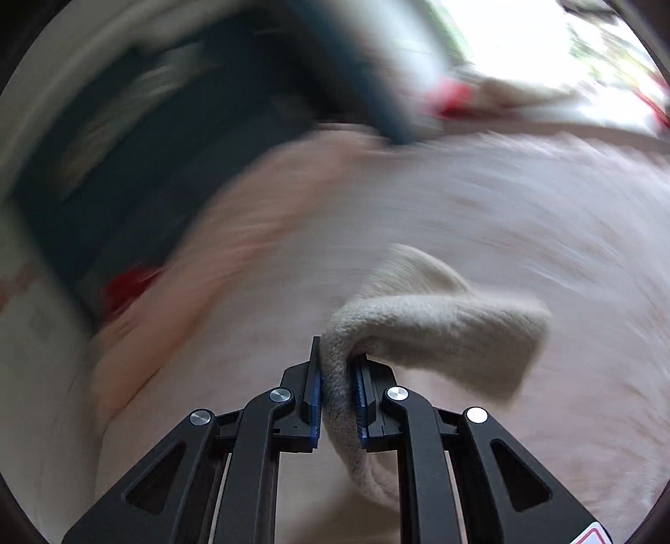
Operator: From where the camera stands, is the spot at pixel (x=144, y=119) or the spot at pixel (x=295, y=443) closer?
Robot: The spot at pixel (x=295, y=443)
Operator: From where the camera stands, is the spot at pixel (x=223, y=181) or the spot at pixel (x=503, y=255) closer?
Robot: The spot at pixel (x=503, y=255)
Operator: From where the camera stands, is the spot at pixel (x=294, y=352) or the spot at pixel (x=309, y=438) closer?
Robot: The spot at pixel (x=309, y=438)
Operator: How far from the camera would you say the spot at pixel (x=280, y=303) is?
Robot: 55.7 centimeters
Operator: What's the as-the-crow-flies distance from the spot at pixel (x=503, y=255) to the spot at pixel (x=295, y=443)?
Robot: 34.4 centimeters
